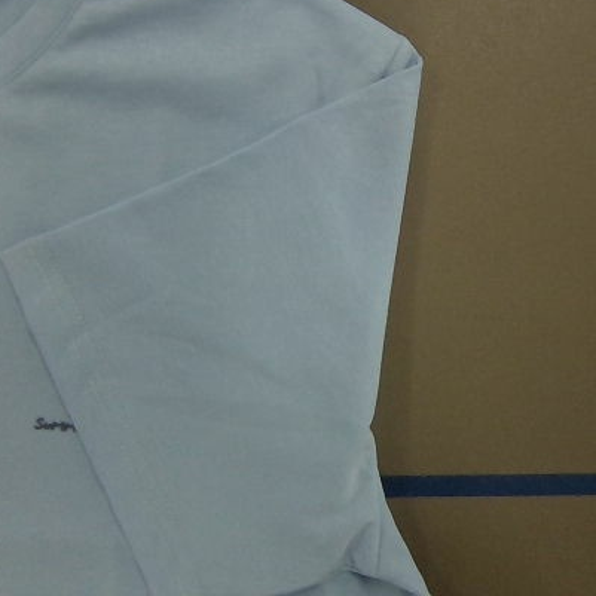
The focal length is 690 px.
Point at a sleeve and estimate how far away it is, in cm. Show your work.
Location: (207, 312)
Opposite edges: (210, 163), (384, 537)
Span in the image = √((384 − 210)² + (537 − 163)²) = 412 px
Physical span ≈ 18.2 cm
Depth = focal length × physical span / span in the image = 690 × 18.2 / 412 = 30.5 cm
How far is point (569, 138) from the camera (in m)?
0.32
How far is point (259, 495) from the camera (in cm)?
29.7
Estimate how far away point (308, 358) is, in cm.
30.4
